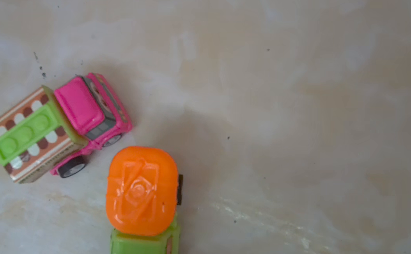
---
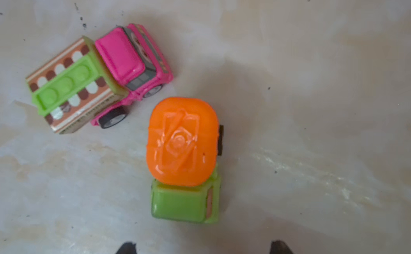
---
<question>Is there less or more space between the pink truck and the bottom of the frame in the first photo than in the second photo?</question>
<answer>less</answer>
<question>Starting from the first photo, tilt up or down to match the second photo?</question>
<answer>down</answer>
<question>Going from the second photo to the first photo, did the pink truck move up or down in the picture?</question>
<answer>down</answer>
